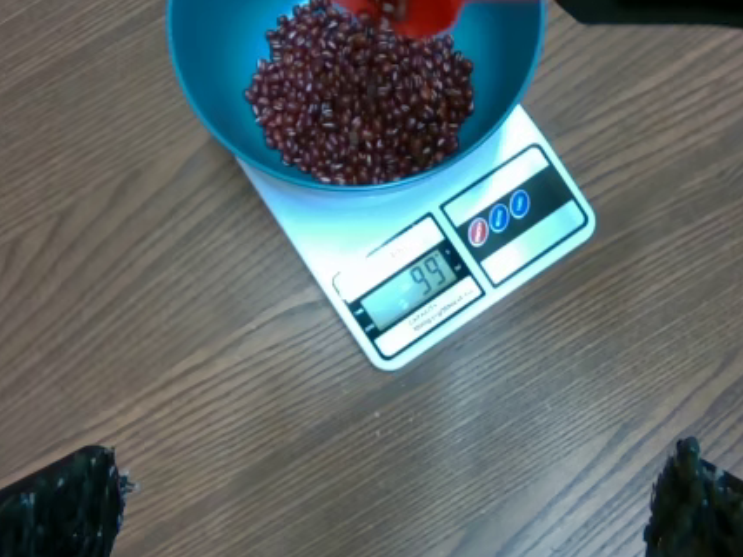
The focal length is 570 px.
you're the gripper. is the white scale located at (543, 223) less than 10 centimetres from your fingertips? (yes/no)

no

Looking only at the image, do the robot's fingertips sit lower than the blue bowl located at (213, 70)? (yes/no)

yes

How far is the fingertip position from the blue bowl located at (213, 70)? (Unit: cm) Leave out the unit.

24.3

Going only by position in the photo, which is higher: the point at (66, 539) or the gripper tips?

the gripper tips

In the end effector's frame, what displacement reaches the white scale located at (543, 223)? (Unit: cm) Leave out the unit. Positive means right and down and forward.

[8.3, 4.0, 23.1]

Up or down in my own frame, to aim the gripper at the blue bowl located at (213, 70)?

up

